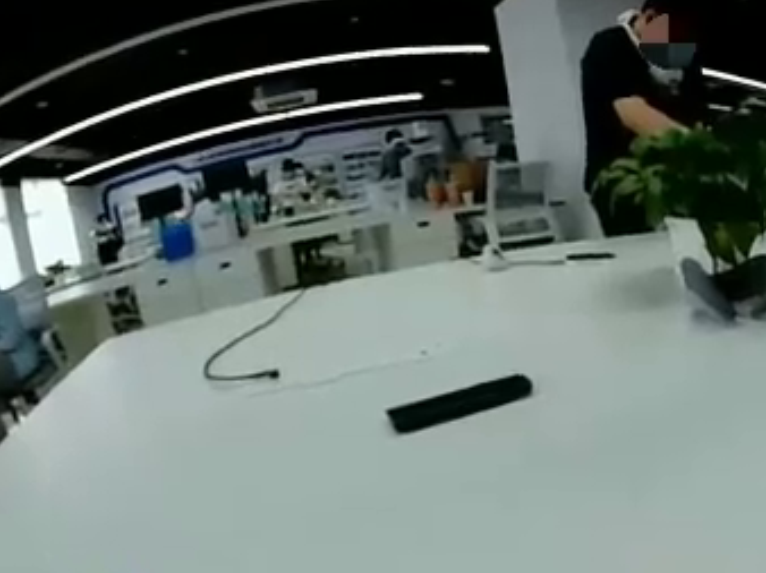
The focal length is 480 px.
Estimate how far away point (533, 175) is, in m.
2.943
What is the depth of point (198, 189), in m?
4.764
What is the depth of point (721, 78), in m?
3.363
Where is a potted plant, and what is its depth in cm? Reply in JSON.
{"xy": [735, 177], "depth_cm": 52.7}
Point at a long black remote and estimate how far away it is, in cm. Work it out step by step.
Location: (474, 399)
Endpoints: (392, 422), (530, 384)
Span in the image = √((530 − 392)² + (422 − 384)²) = 143 px
Physical span ≈ 14.8 cm
Distance from the camera = focal length × physical span / span in the image = 480 × 14.8 / 143 = 49.7 cm
